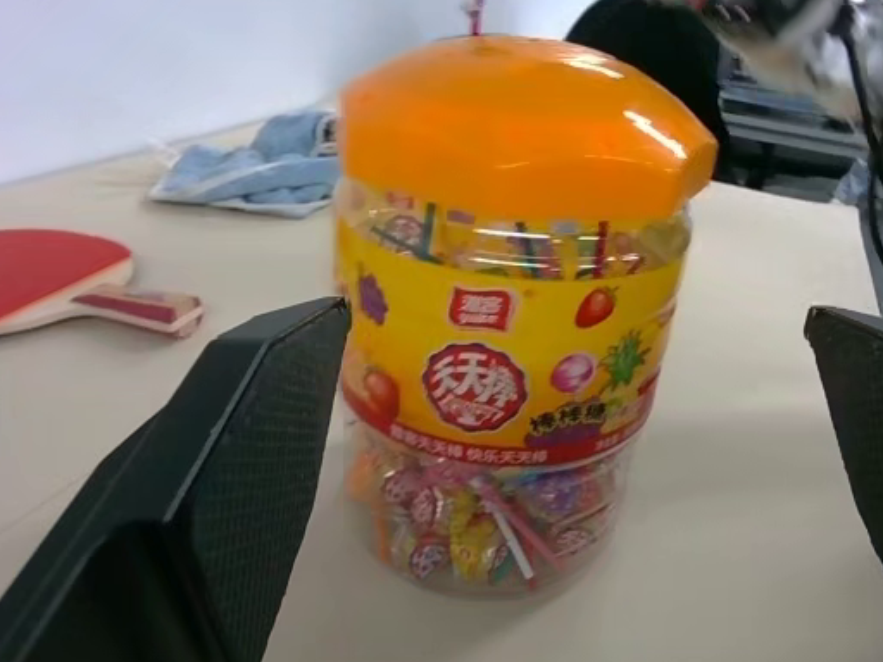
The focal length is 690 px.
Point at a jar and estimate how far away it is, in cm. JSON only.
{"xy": [523, 173], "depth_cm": 18.8}
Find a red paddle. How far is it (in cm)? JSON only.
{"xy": [75, 273], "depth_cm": 41.3}
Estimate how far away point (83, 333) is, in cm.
37.8
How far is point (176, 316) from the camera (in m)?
0.376
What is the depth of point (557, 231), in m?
0.195
